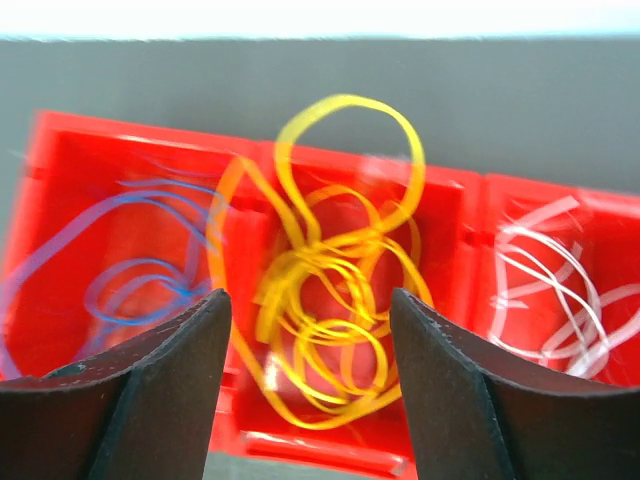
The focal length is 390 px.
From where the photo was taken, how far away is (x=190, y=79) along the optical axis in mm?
296

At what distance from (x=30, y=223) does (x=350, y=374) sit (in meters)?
0.209

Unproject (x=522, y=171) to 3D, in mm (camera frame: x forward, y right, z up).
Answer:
(284, 148, 52)

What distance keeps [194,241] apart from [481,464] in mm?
240

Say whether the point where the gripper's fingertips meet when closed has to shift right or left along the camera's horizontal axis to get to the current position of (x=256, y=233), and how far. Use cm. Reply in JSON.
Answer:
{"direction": "left", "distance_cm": 2.9}

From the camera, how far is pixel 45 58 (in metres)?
0.300

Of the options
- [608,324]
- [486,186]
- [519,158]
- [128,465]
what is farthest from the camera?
[519,158]

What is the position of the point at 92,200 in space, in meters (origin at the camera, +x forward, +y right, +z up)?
(0.250, -0.146, 0.027)

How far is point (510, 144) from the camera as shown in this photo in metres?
0.287

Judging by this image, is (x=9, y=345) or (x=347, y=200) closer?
(x=9, y=345)

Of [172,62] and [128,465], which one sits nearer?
[128,465]

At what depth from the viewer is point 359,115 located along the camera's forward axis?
29.1cm

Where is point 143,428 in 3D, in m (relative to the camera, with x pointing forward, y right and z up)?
(0.073, -0.033, -0.035)

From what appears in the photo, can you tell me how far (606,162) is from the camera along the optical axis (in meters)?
0.284

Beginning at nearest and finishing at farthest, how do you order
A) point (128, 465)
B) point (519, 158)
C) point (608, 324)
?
point (128, 465)
point (608, 324)
point (519, 158)

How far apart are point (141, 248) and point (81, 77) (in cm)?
14.4

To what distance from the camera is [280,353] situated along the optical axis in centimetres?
25.9

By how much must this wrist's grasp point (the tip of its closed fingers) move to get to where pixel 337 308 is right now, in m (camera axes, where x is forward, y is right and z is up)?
(0.121, 0.016, -0.025)

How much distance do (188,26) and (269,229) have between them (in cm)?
19.9

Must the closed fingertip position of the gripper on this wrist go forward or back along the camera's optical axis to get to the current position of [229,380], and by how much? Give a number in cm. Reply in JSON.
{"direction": "forward", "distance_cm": 4.4}

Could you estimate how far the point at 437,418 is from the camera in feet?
0.305

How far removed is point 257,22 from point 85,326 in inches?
10.14

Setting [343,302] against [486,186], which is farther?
[343,302]

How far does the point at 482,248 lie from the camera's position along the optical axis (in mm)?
199

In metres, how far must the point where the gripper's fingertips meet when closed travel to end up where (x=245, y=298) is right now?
0.060

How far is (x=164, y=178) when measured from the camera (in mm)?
278

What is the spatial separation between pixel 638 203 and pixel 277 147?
0.188 meters
